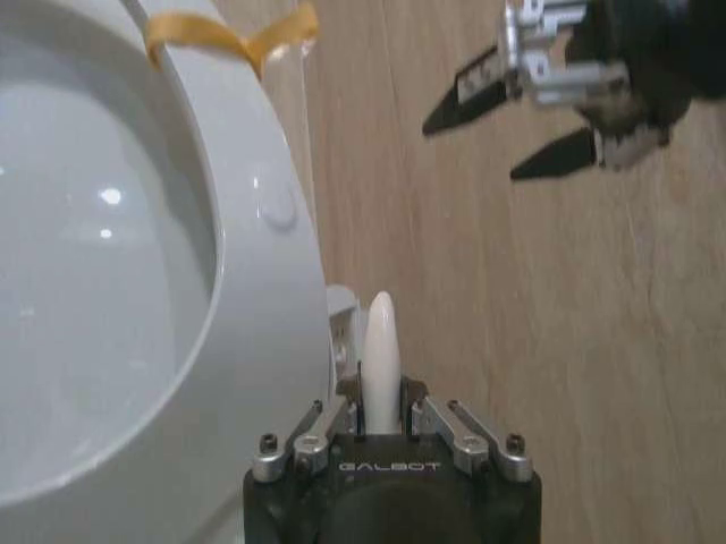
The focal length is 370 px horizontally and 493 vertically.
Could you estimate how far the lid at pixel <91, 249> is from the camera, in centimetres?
Looks like 28.3 cm.
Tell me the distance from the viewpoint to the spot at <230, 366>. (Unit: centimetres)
22.7 cm from the camera.
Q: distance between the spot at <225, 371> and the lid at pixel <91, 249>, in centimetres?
Looks like 15.0 cm.
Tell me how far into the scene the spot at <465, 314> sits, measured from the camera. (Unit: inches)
About 21.6 in from the camera.
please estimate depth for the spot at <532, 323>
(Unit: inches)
Close to 18.8 in.
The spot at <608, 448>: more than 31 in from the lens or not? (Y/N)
N
